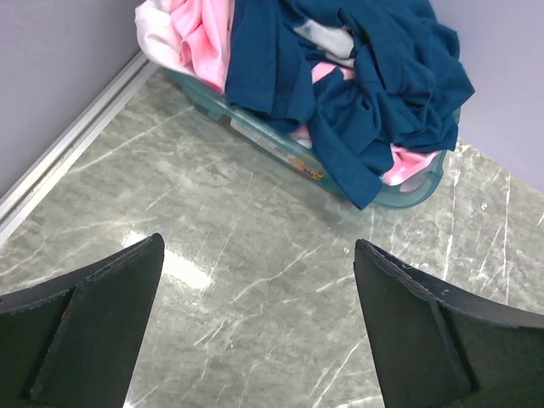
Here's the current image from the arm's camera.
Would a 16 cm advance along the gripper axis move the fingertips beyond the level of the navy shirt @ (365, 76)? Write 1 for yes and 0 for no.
0
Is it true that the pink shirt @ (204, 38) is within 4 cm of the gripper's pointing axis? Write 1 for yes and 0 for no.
0
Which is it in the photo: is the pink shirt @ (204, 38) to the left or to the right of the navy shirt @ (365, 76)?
left
